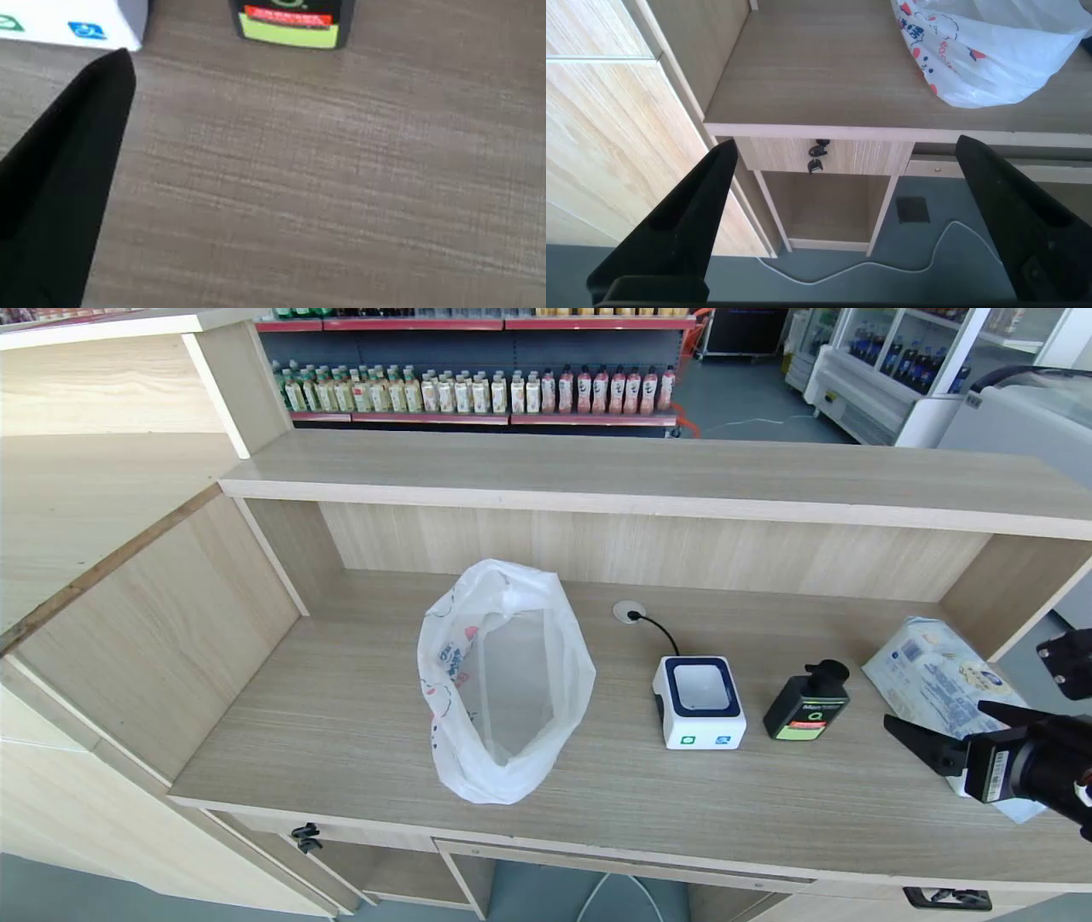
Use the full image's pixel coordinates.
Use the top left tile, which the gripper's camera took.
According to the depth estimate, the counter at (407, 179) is 12 inches from the camera.
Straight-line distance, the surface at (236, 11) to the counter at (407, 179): 5 inches.
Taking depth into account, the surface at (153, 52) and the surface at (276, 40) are 3 inches apart.
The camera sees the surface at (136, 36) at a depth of 12 inches.
